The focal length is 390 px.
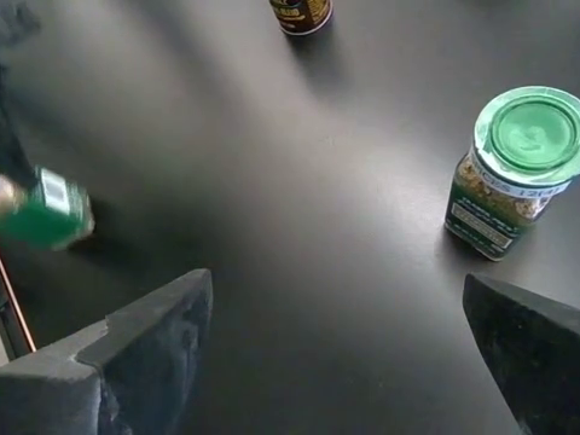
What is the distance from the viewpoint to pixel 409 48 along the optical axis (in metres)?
0.310

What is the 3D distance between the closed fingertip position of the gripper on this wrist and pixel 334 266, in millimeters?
164

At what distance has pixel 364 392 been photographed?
23.9 centimetres

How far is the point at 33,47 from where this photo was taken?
47.5 centimetres

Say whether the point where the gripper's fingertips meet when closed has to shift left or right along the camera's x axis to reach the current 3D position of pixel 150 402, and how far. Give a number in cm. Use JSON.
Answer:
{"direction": "left", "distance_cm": 4.0}

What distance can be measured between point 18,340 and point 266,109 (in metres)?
0.286

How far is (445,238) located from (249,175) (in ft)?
0.511

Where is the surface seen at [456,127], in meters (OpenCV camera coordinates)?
(0.119, -0.064, 0.276)

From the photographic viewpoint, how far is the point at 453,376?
0.227 metres

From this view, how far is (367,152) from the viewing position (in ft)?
0.957

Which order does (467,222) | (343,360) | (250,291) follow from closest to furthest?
1. (467,222)
2. (343,360)
3. (250,291)

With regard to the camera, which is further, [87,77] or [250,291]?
[87,77]

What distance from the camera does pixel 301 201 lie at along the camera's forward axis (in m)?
0.296

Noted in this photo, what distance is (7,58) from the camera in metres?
0.484

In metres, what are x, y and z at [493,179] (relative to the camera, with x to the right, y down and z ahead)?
(0.082, -0.015, 0.156)

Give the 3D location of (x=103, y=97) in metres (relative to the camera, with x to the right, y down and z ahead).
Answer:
(-0.190, -0.122, 0.405)

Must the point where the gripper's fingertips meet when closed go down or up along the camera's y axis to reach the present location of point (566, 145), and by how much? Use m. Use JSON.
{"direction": "up", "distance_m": 0.046}

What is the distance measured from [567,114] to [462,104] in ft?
0.461

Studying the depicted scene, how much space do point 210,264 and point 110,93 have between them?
0.226m

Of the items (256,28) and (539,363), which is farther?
(256,28)

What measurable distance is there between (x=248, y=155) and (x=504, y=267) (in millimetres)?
205

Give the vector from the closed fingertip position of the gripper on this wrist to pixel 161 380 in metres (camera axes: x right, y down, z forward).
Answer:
(-0.039, 0.013, -0.031)

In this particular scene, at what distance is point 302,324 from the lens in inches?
10.43

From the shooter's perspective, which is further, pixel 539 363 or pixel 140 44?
pixel 140 44

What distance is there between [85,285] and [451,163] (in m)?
0.306

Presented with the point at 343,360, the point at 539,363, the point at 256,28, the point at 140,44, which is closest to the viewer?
the point at 539,363

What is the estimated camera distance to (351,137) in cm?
30.1
